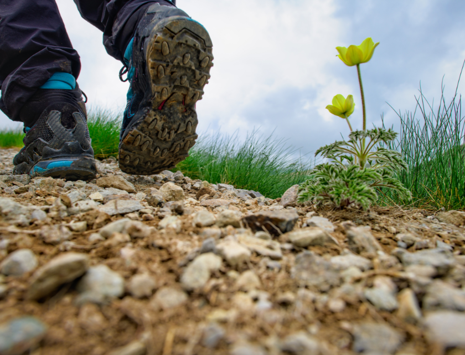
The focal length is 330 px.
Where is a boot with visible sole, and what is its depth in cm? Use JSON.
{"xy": [164, 90], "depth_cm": 44.6}
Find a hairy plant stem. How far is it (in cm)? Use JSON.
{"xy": [362, 107], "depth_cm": 45.8}
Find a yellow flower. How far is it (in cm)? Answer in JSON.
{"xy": [357, 52], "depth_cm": 44.5}
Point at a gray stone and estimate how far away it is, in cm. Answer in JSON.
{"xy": [57, 274], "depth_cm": 22.5}
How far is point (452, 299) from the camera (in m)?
0.231
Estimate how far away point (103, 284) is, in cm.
23.3
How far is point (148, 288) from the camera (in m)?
0.234
